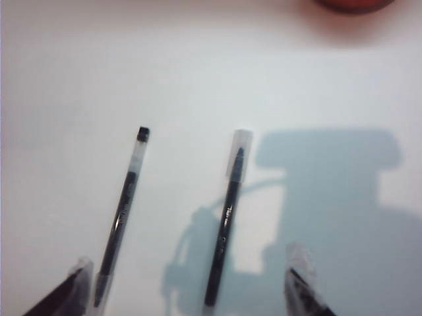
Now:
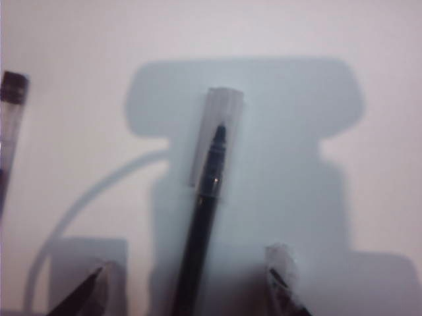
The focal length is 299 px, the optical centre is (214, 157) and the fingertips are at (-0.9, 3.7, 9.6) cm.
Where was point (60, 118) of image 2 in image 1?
[164, 148]
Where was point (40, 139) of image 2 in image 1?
[154, 158]
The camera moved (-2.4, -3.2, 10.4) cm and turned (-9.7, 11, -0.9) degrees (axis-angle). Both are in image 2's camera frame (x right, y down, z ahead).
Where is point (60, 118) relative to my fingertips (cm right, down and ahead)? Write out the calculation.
In image 1: (164, 148)
Lens distortion: small
With the camera's turn undone = (164, 148) rotated by (9.7, -11, 0.9) degrees = (101, 93)
Shift in x = 101 - 60 = 41 px
Pixels from centre = 101 - 214 = -113 px
Depth = (focal length * move right - pixels from centre * move ahead) / shift = (299 * (-2.4) - (-113) * 10.4) / 41 = (-717.6 - (-1175.2)) / 41 = 457.6 / 41 = 11.2 cm
Right of the camera = (x - centre x) * depth / focal length = (60 - 214) * 11.2 / 299 = -5.8 cm
Down from the camera = (y - centre y) * depth / focal length = (118 - 157) * 11.2 / 299 = -1.5 cm
Offset = (right, down, depth) - fingertips = (-5.8, -1.5, 11.2) - (-0.9, 3.7, 9.6) = (-4.9, -5.2, 1.6) cm
Between the fingers? no
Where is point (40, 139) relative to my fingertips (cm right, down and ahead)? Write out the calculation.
In image 1: (154, 158)
Lens distortion: small
With the camera's turn undone = (154, 158) rotated by (9.7, -11, 0.9) degrees = (90, 104)
Shift in x = 90 - 40 = 50 px
Pixels from centre = 90 - 214 = -124 px
Depth = (focal length * move right - pixels from centre * move ahead) / shift = (299 * (-2.4) - (-124) * 10.4) / 50 = (-717.6 - (-1289.6)) / 50 = 572 / 50 = 11.4 cm
Right of the camera = (x - centre x) * depth / focal length = (40 - 214) * 11.4 / 299 = -6.6 cm
Down from the camera = (y - centre y) * depth / focal length = (139 - 157) * 11.4 / 299 = -0.7 cm
Offset = (right, down, depth) - fingertips = (-6.6, -0.7, 11.4) - (-0.9, 3.7, 9.6) = (-5.7, -4.4, 1.8) cm
Between the fingers? no
